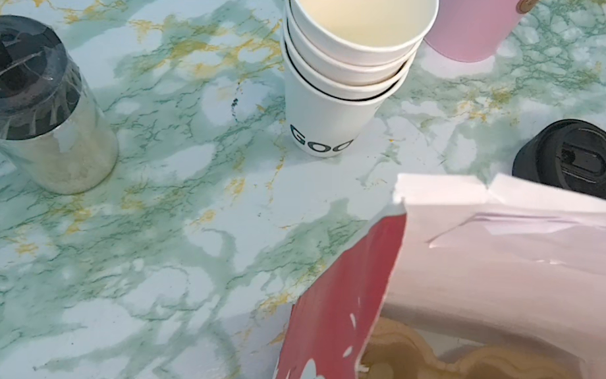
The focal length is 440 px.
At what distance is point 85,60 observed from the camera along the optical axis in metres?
0.386

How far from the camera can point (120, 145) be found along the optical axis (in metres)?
0.367

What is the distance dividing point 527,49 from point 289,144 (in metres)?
0.284

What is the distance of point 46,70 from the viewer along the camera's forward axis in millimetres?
259

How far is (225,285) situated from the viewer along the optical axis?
34.2cm

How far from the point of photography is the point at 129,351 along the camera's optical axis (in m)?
0.321

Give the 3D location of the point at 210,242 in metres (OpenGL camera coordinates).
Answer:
(-0.068, -0.037, -0.351)

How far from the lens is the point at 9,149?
0.910 ft

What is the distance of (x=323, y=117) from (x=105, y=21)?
0.744 feet

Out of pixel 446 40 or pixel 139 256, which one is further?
pixel 446 40

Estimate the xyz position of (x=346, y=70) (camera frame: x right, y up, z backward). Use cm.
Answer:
(2.6, 6.4, -24.8)

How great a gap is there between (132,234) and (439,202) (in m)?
0.292

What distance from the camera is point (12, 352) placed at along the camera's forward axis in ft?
1.030

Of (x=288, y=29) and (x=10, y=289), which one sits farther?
(x=10, y=289)

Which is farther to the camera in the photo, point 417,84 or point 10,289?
point 417,84

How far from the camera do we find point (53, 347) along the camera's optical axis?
31.7 centimetres

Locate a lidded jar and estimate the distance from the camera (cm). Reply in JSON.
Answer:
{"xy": [27, 106], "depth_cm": 25.5}

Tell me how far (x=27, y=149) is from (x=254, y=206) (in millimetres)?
155
